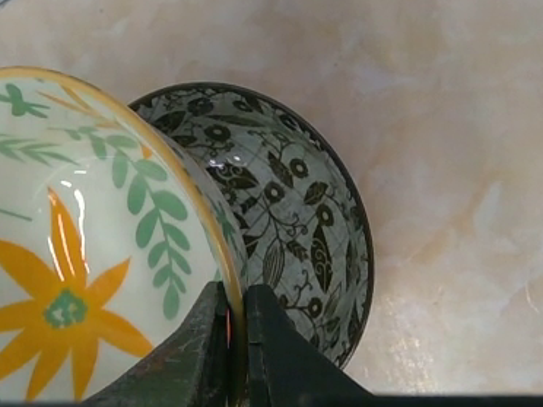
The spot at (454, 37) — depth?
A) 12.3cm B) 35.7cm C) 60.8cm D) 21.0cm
D
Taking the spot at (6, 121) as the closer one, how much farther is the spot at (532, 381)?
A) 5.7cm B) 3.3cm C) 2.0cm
A
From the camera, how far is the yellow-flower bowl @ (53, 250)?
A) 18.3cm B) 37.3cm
A
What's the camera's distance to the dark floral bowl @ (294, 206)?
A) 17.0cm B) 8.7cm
A
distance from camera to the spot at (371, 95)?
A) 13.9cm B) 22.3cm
B
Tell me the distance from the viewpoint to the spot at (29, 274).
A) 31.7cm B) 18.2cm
B
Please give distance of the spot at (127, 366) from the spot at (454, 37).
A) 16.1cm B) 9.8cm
A
